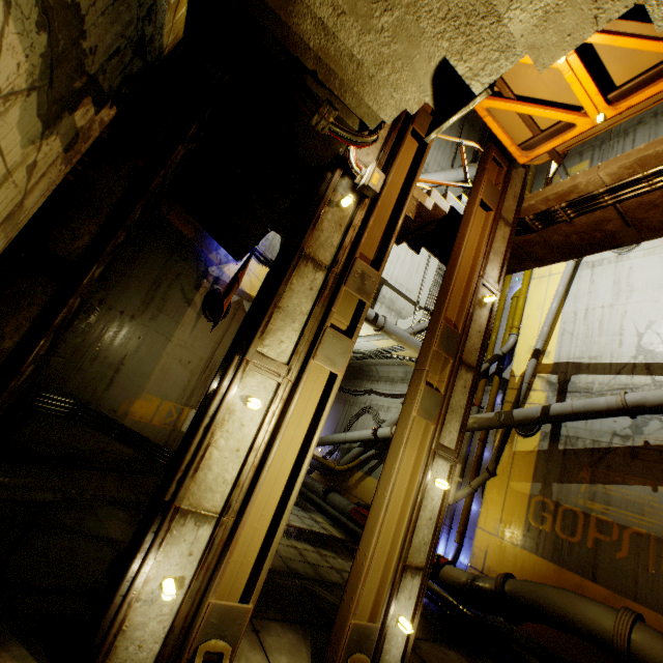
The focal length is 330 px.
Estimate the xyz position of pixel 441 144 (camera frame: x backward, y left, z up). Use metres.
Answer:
(-14.47, -4.82, 8.16)

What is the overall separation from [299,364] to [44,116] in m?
2.94

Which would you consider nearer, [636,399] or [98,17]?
[98,17]

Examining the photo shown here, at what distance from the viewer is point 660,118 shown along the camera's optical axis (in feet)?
38.2

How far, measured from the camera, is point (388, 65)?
213 cm

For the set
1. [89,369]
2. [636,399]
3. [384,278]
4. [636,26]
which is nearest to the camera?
[636,26]

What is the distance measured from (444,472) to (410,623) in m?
1.93

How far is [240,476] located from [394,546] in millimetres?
2392

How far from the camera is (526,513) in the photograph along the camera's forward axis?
918 centimetres

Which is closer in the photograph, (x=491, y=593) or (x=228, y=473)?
(x=228, y=473)

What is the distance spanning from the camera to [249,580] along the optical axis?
349cm

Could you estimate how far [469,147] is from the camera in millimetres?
15453

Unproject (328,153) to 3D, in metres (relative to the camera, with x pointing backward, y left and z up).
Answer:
(-4.22, 0.03, 2.26)

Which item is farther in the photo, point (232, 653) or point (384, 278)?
point (384, 278)

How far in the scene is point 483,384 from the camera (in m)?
12.4

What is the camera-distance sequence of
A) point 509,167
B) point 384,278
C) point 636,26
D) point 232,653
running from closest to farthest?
point 232,653 → point 636,26 → point 509,167 → point 384,278

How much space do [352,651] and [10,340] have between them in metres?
4.72

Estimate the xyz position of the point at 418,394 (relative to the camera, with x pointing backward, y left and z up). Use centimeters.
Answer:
(-470, -123, -89)

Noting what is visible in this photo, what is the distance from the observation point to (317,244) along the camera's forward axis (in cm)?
417

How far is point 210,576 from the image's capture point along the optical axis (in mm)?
3303

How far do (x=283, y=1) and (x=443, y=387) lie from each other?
15.0 ft

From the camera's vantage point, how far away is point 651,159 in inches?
200

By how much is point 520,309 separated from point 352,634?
11461 millimetres
